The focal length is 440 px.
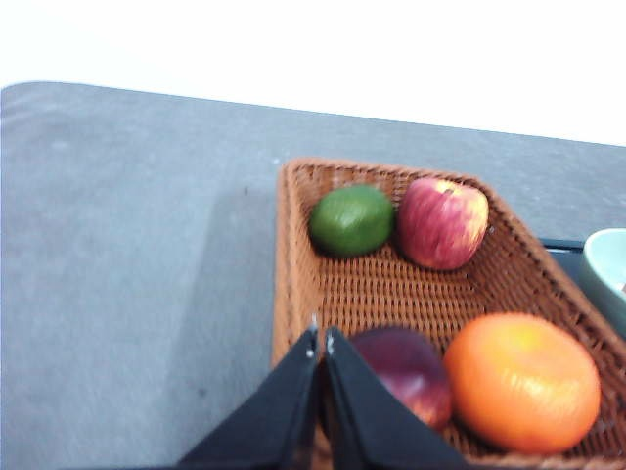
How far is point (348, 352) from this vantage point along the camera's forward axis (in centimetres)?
10.9

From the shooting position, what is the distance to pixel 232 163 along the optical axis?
1.707ft

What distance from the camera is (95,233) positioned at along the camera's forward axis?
1.223 ft

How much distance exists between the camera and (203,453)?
0.071m

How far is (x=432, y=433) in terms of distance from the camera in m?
0.077

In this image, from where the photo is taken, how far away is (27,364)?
0.261 metres

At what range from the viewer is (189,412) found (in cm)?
25.1

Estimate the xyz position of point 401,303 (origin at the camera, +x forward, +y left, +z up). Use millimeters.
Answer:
(336, -57, -52)

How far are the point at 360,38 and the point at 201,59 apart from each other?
235mm

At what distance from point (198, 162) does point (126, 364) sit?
29.0 cm

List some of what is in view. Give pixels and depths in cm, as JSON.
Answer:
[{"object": "orange fruit", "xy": [523, 380], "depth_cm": 21.6}, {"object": "dark purple fruit", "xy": [403, 372], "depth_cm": 20.7}, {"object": "red apple", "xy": [442, 221], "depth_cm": 33.8}]

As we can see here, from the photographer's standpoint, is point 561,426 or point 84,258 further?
point 84,258

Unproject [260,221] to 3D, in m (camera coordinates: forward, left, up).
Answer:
(0.423, 0.062, 0.012)

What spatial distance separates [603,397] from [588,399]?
0.041m

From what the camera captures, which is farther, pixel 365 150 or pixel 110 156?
pixel 365 150

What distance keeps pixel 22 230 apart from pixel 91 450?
21.9cm

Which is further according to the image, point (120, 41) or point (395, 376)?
point (120, 41)

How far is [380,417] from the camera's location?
0.265 ft
